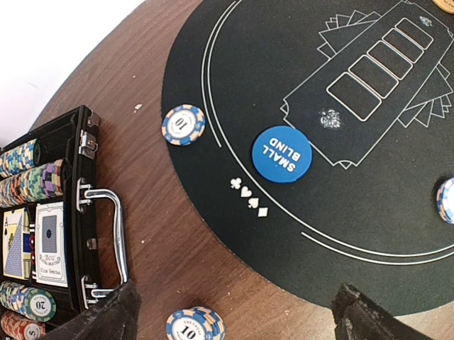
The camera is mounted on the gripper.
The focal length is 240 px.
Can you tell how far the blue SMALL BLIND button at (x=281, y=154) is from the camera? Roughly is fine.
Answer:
189 mm
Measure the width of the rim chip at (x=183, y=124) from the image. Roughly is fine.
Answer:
42 mm
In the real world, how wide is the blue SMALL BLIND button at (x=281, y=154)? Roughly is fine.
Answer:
50 mm
